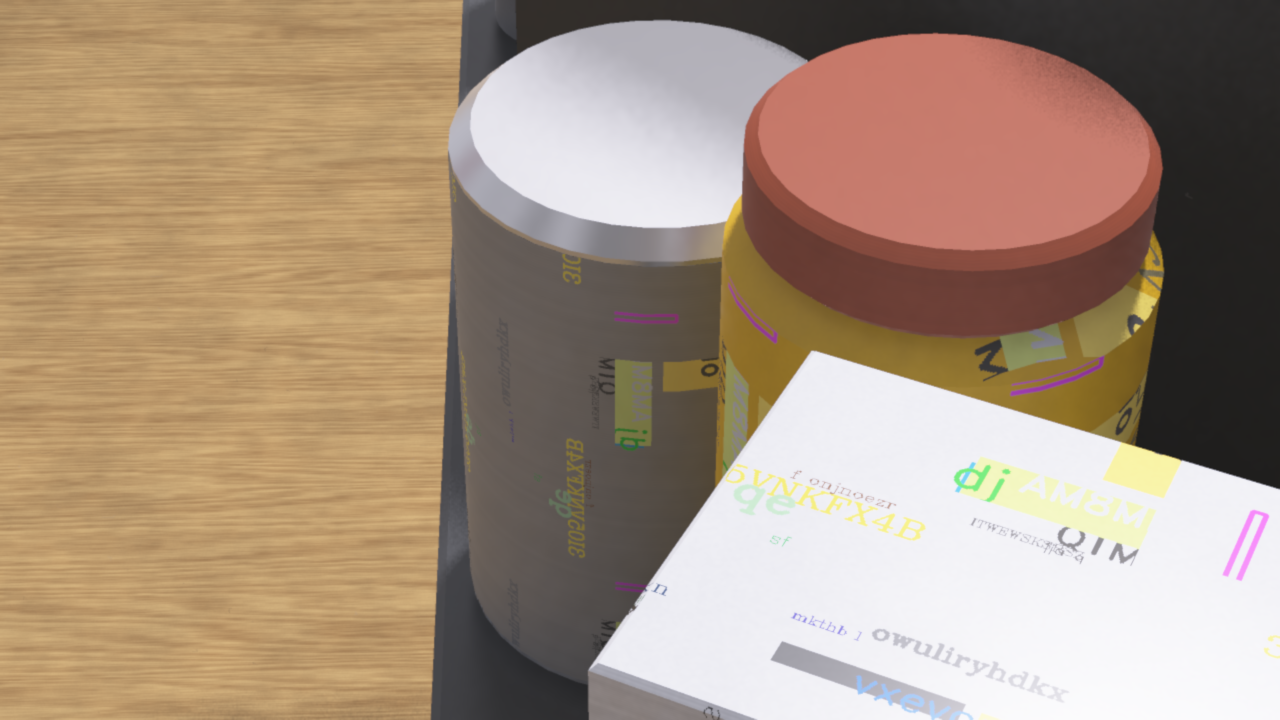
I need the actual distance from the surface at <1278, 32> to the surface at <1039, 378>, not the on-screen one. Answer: 3.9 in.
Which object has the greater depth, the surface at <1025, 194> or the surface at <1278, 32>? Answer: The surface at <1278, 32>.
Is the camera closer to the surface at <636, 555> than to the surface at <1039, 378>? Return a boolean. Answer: False
